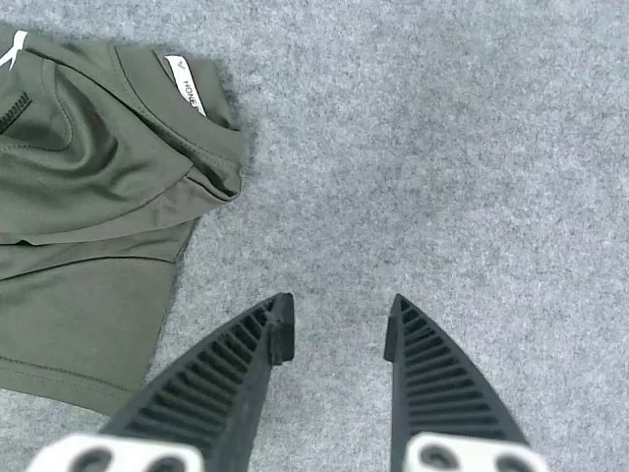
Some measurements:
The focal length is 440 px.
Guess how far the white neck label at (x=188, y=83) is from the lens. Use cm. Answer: 25.8 cm
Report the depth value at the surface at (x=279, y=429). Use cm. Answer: 29.7 cm
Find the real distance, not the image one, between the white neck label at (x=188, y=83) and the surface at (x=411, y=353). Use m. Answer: 0.214 m
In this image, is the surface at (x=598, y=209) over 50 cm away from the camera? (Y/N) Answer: N
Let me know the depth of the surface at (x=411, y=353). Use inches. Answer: 4.3 in
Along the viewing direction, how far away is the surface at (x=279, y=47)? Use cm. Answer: 28.3 cm
